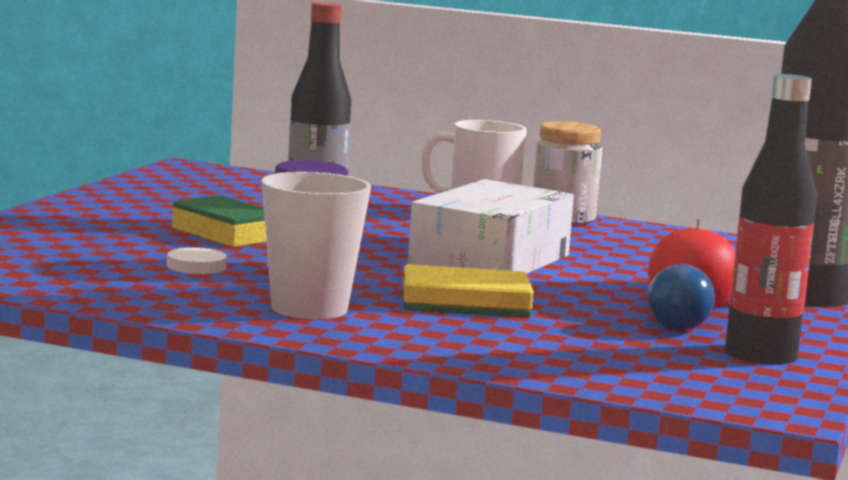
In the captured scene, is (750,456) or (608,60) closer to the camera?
(750,456)

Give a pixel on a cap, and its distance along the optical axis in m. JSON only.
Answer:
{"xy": [196, 260], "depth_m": 1.622}

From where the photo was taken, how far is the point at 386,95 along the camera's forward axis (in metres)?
2.262

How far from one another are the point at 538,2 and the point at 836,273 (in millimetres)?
3854

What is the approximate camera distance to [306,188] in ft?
5.072

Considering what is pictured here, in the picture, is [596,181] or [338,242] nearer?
[338,242]

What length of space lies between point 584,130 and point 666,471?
1.754ft

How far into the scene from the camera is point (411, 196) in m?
2.026

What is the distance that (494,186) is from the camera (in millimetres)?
1785

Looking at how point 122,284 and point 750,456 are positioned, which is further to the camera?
point 122,284

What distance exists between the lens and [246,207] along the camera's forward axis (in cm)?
177.4

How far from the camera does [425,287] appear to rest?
153.9cm

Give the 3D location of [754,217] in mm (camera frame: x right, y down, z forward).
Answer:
(265, -18, 1438)

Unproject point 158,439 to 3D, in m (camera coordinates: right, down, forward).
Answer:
(-0.484, 0.364, 3.270)

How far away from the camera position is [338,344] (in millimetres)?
1430

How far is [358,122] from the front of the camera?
7.485ft

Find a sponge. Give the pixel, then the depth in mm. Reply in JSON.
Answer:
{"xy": [220, 220], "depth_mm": 1732}

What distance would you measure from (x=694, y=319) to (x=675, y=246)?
83 mm

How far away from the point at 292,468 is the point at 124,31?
2605mm
